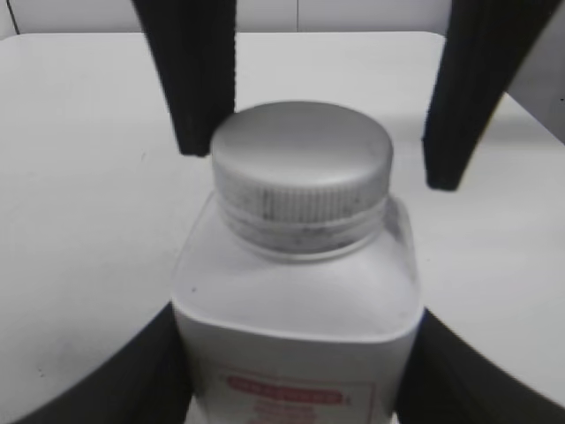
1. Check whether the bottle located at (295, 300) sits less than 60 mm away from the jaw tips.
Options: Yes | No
Yes
